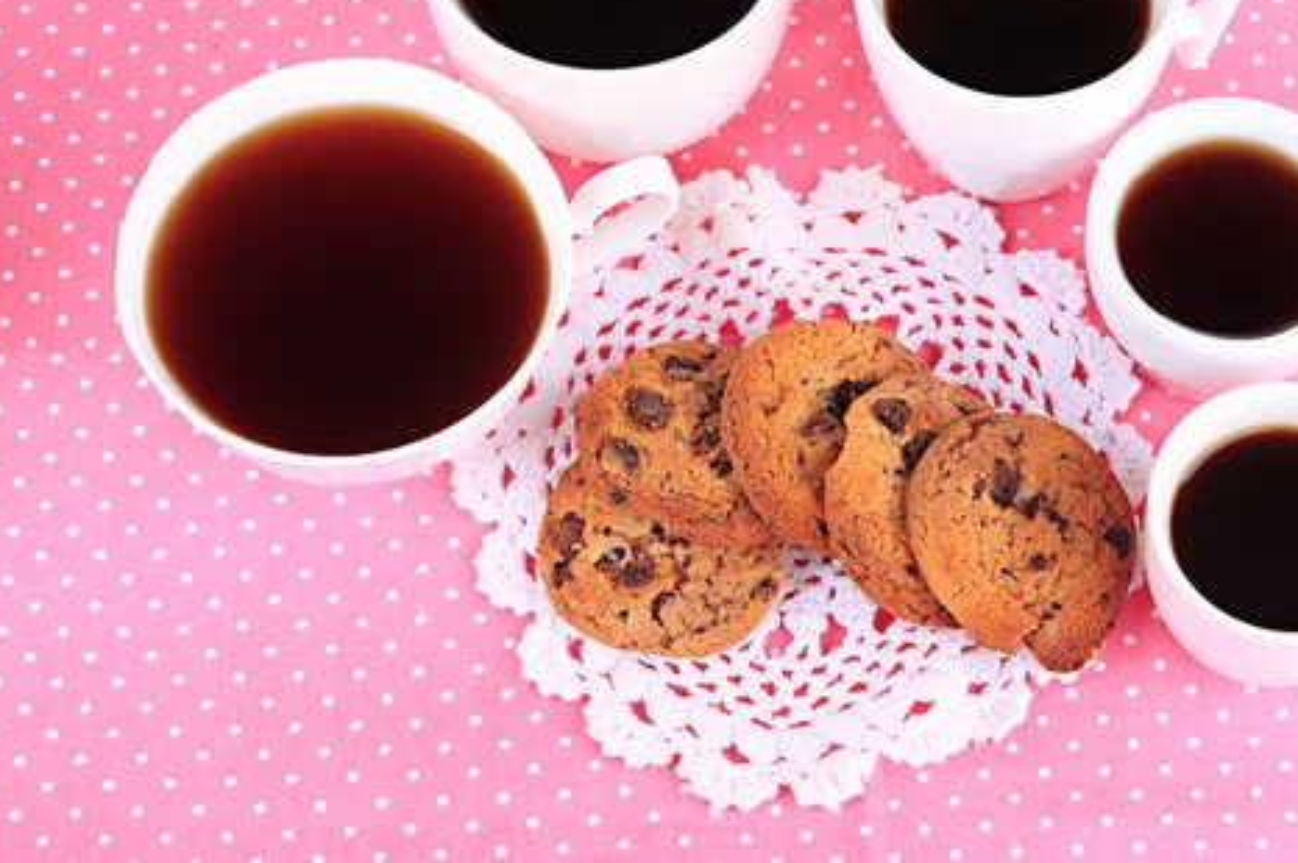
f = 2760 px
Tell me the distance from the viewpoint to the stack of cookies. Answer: About 62.4 centimetres.
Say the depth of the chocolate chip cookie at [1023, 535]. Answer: Its depth is about 62.2 centimetres.
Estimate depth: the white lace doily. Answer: The white lace doily sits about 66.7 centimetres away.
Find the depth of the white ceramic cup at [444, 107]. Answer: 65.2 centimetres from the camera.
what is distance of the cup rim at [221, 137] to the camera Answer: Somewhere near 65.3 centimetres.
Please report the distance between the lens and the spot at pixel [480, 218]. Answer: About 65.5 centimetres from the camera.
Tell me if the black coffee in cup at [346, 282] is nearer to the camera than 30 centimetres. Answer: no
